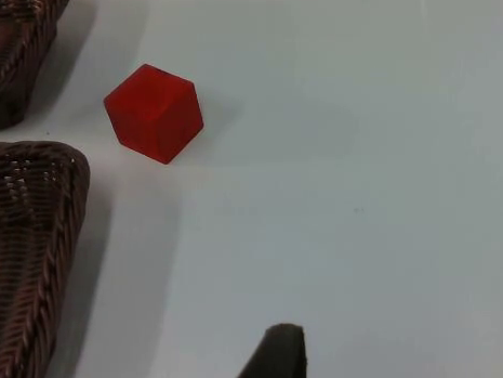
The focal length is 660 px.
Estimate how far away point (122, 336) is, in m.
0.43
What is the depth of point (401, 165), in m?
0.52
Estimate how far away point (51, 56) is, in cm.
61.5
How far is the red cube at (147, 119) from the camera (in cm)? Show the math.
True size ≈ 7.5 cm
Opposite edges: (123, 144), (187, 80)
Size in the image = √((187 − 123)² + (144 − 80)²) = 91 px
Depth = focal length × true size ÷ size in the image = 660 × 7.5 ÷ 91 = 54.4 cm
